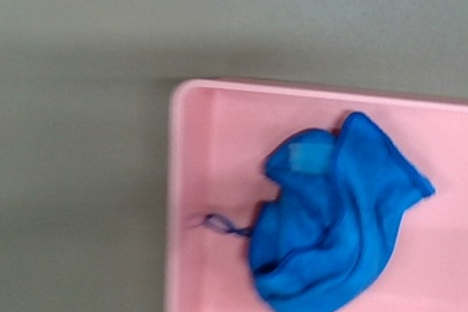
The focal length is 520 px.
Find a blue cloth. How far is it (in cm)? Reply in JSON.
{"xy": [321, 243], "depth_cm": 40.0}
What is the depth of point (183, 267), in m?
0.35
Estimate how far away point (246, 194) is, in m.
0.41
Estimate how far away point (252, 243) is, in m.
0.41
